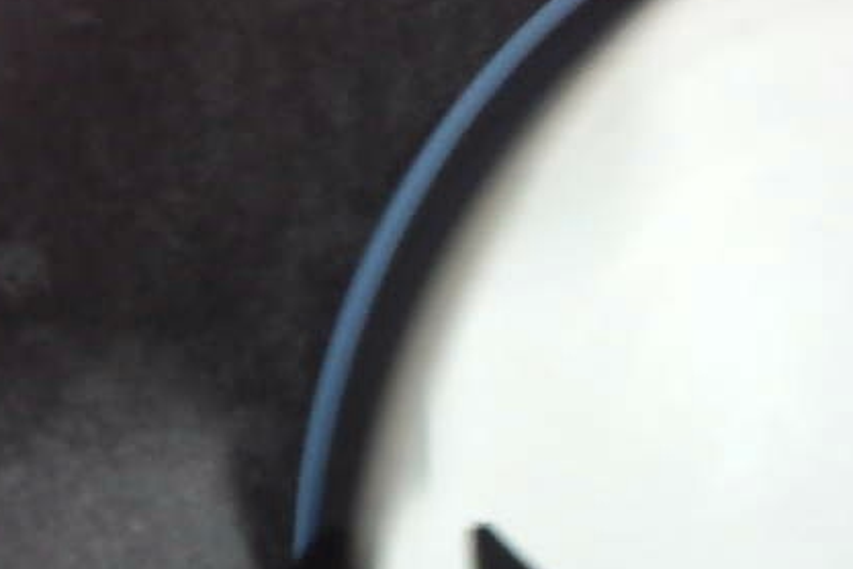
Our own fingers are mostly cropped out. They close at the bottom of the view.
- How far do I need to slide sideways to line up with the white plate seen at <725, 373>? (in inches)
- 2.1 inches to the right, more or less.
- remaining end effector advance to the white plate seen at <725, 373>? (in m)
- Roughly 0.045 metres ahead of the tips.
